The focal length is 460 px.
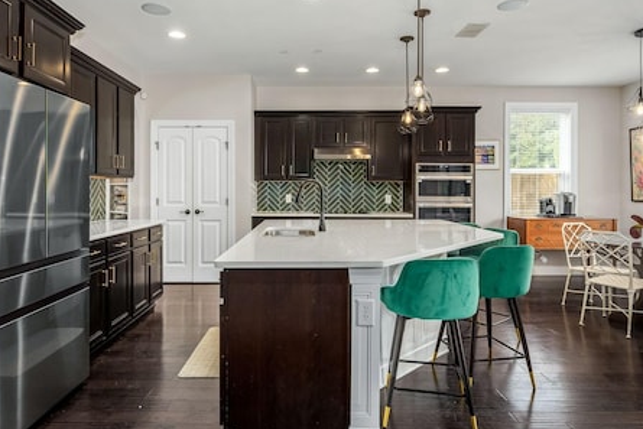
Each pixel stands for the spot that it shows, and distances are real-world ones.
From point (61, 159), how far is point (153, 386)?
57.6 inches

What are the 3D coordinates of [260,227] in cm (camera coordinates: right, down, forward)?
(-55, 12, 423)

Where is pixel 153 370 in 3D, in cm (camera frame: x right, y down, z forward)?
(-113, 106, 316)

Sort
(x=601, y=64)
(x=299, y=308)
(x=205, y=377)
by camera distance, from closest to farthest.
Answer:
(x=299, y=308) < (x=205, y=377) < (x=601, y=64)

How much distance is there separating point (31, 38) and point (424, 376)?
314 centimetres

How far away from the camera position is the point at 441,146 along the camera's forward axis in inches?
237

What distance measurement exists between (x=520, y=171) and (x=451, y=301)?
16.5 feet

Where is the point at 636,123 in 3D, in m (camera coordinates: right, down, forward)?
(4.36, -1.26, 6.06)

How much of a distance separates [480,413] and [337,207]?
14.2ft

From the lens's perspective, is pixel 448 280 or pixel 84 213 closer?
pixel 448 280

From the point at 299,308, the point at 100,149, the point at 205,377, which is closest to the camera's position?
the point at 299,308

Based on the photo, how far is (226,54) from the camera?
16.7 feet

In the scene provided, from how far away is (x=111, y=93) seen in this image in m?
4.57

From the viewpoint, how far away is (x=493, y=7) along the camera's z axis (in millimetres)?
3677

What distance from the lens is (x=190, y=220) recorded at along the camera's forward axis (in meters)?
6.04

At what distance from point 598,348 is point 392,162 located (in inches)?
138

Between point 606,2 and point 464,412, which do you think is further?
point 606,2

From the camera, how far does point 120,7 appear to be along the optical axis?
384cm

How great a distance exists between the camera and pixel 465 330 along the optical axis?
3.91m

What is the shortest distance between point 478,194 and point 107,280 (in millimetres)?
4953

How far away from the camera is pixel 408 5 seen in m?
3.64

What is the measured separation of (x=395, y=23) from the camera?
4066 millimetres

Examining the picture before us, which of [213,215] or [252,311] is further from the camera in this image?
[213,215]
